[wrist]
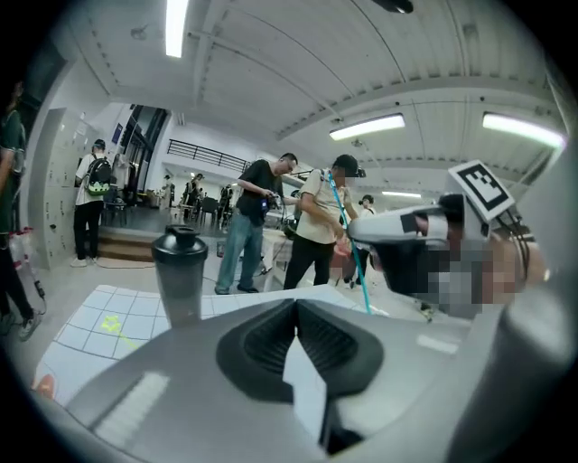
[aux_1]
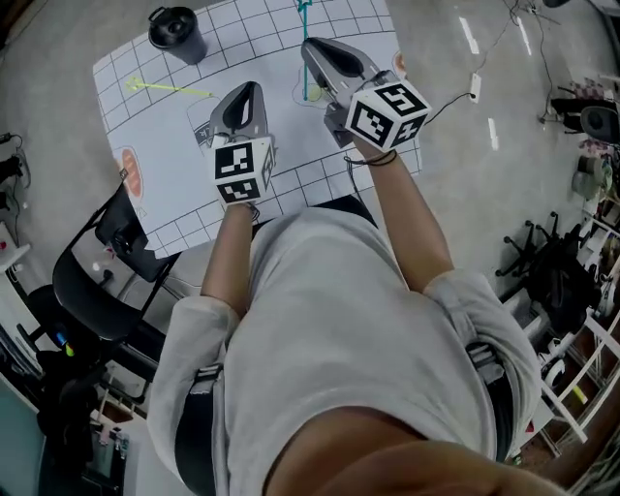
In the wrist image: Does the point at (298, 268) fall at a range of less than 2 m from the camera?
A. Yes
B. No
A
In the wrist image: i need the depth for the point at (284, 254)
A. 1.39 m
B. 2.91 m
A
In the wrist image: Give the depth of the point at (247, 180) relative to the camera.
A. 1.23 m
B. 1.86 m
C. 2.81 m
A
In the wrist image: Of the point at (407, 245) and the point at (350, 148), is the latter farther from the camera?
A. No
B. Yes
B
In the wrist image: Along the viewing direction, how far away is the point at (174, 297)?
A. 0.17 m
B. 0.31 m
A
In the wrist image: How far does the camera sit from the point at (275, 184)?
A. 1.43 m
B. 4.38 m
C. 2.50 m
A
